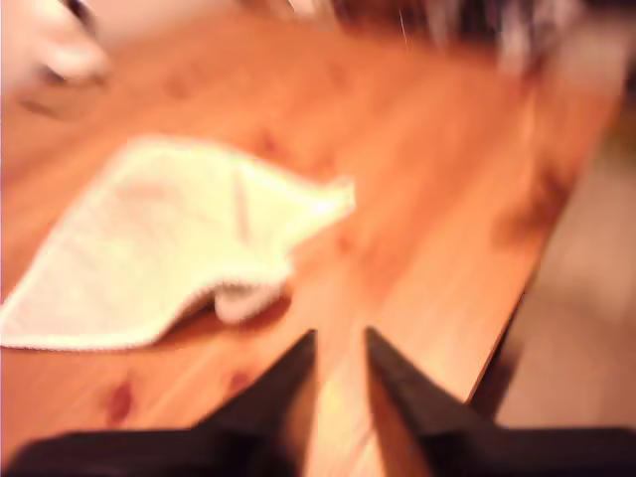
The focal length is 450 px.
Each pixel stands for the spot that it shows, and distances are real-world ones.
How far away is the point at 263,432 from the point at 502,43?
801mm

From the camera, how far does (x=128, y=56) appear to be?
76.4cm

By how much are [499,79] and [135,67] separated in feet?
1.862

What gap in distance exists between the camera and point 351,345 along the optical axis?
35.6 centimetres

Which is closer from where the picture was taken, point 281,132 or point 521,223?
point 521,223

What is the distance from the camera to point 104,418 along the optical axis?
32.3 cm

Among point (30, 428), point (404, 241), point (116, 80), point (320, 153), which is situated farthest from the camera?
point (116, 80)

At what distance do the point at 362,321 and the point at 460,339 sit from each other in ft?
0.258

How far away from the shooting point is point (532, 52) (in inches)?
27.99

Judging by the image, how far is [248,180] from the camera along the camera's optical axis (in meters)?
0.514

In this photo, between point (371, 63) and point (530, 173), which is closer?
point (530, 173)

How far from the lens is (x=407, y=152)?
1.784 ft

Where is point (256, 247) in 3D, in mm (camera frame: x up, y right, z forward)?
(0, -71, 438)

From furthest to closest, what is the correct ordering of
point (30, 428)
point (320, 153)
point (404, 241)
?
1. point (320, 153)
2. point (404, 241)
3. point (30, 428)

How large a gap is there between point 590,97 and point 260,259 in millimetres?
501

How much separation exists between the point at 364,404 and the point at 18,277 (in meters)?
0.339

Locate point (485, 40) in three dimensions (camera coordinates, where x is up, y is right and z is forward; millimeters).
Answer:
(342, 257, 744)

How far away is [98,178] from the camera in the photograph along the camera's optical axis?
52.3cm

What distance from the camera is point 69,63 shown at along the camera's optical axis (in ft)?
2.223

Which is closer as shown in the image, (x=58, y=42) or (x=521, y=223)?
(x=521, y=223)

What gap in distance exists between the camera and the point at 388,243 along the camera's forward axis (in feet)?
1.428

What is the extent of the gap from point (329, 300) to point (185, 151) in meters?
0.286

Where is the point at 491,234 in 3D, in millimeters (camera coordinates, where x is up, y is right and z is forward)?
(13, 157, 437)
